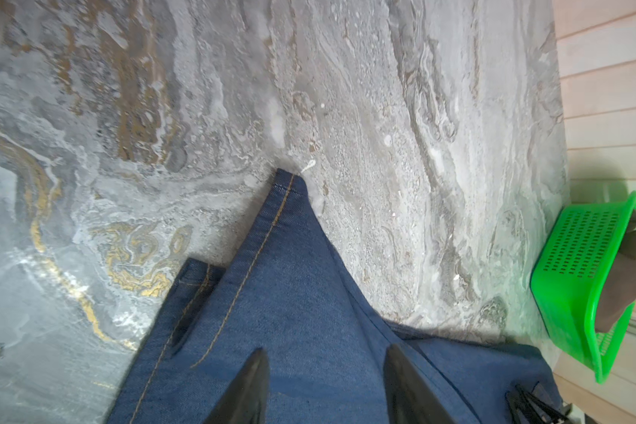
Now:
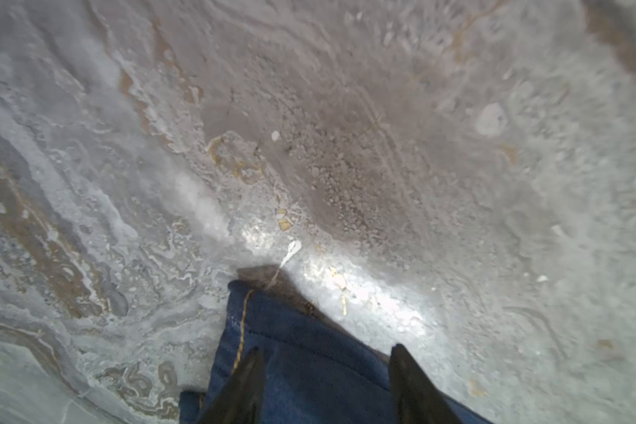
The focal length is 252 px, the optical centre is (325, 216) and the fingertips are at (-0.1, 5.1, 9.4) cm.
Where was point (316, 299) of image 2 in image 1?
[312, 198]
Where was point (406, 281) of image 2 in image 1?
[351, 200]
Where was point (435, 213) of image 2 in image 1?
[367, 169]
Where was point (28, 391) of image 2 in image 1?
out of view
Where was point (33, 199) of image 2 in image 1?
[161, 55]
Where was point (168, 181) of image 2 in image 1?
[264, 97]
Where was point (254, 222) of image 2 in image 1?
[298, 141]
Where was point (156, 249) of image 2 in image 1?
[234, 131]
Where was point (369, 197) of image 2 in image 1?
[348, 152]
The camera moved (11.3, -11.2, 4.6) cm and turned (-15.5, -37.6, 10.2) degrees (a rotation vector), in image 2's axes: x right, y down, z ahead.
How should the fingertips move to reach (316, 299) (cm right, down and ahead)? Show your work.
Same point in image 1: (312, 198)
Lens distortion: small
Without the rotation = (312, 198) rotated by (15.5, 37.6, -10.2) degrees = (493, 97)
Parallax in y = 97 - 299 = -202 px
Pixels from centre = 97 - 216 = -119 px
Depth = (focal length * move down - pixels from centre * move ahead) / parallax = (252 * (-11.2) - (-119) * 4.6) / (-202) = (-2822.4 - (-547.4)) / (-202) = -2275 / (-202) = 11.3 cm
Right of the camera ~ -0.4 cm
Down from the camera ~ 3.4 cm
Offset = (right, down, depth) - fingertips = (-0.4, 3.4, 11.3) - (-0.1, 5.1, 9.4) = (-0.3, -1.7, 1.9) cm
Between the fingers? no
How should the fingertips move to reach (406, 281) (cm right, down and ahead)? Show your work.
Same point in image 1: (351, 200)
Lens distortion: small
Without the rotation = (351, 200) rotated by (15.5, 37.6, -10.2) degrees = (562, 79)
Parallax in y = 79 - 281 = -202 px
Pixels from centre = 79 - 216 = -137 px
Depth = (focal length * move down - pixels from centre * move ahead) / parallax = (252 * (-11.2) - (-137) * 4.6) / (-202) = (-2822.4 - (-630.2)) / (-202) = -2192.2 / (-202) = 10.9 cm
Right of the camera ~ 3.5 cm
Down from the camera ~ 2.6 cm
Offset = (right, down, depth) - fingertips = (3.5, 2.6, 10.9) - (-0.1, 5.1, 9.4) = (3.6, -2.5, 1.5) cm
Between the fingers? no
